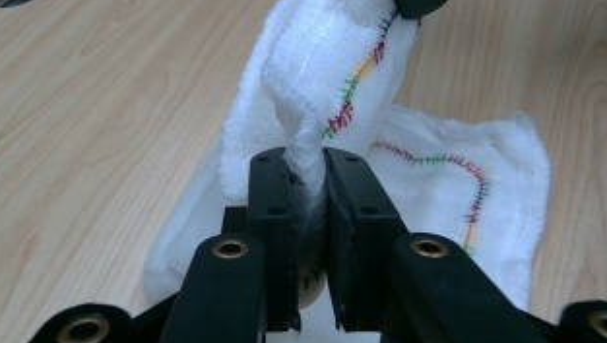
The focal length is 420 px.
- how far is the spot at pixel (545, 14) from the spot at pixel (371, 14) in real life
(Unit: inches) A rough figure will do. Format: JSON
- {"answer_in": 8}
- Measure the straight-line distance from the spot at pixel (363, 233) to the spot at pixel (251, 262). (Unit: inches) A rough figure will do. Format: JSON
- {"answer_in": 1}
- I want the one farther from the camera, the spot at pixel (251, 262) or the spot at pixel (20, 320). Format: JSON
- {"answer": "spot at pixel (20, 320)"}
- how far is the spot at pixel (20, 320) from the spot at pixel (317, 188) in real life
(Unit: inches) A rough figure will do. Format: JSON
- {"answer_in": 6}
